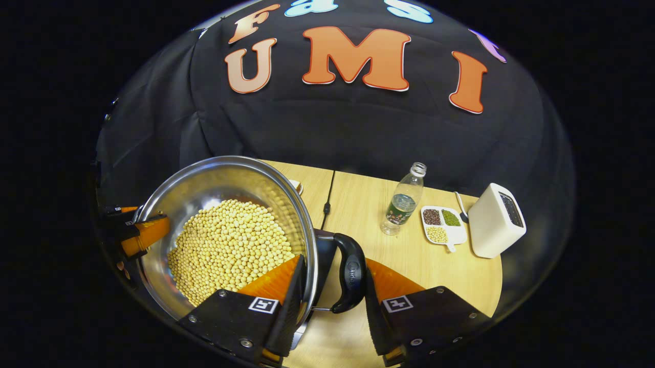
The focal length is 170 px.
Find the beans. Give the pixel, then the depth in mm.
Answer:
(231, 245), 159 mm

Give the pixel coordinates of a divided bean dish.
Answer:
(443,225)

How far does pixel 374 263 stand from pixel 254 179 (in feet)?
0.55

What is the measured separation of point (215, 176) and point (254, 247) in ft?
0.42

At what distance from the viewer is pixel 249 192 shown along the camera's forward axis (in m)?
0.20

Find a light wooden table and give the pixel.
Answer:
[409,266]

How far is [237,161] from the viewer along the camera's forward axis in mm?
181

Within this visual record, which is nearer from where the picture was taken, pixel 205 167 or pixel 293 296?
pixel 293 296

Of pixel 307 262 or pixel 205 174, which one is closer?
pixel 307 262

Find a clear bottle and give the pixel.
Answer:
[403,200]

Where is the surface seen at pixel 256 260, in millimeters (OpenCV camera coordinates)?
(-79, 90, 150)

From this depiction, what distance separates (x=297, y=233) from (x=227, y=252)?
95 mm

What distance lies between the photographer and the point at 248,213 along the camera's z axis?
0.645 ft

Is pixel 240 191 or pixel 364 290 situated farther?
pixel 240 191

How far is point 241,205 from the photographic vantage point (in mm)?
203

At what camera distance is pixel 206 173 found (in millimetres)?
186

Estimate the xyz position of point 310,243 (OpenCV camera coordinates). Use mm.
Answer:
(-14, 49, 120)

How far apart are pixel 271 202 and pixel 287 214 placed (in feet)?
0.11

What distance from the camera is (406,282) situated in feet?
0.27

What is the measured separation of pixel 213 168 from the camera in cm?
18.4

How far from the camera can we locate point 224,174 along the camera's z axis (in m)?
0.19

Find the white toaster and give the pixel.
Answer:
(495,221)
